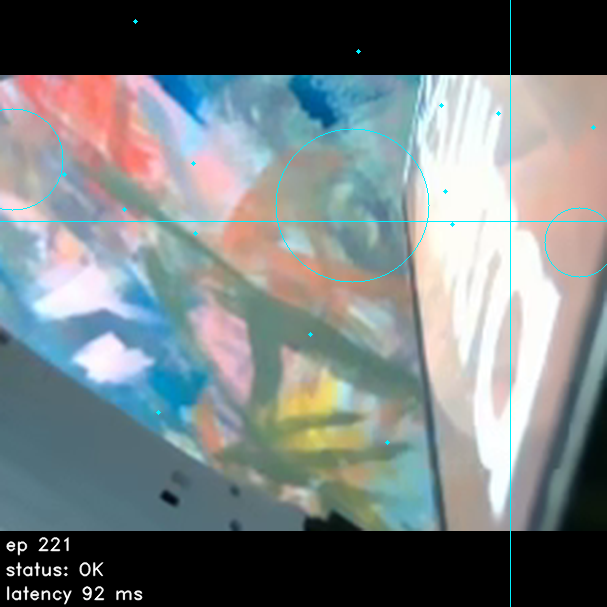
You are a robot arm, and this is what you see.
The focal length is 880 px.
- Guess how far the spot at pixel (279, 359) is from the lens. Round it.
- ~1.2 metres.
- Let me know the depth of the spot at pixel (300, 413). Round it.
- ~1.3 metres.
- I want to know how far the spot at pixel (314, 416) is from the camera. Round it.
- ~1.3 metres.
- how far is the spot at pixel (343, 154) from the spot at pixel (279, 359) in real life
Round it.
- ~0.4 metres.
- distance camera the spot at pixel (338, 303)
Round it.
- ~1.1 metres.
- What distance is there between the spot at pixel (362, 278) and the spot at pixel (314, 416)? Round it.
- ~0.3 metres.
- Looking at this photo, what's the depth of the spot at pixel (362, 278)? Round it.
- ~1.0 metres.
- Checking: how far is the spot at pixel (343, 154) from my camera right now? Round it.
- ~0.9 metres.
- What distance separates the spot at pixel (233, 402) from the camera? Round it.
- ~1.3 metres.
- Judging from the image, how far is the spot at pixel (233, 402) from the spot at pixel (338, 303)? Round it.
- ~0.3 metres.
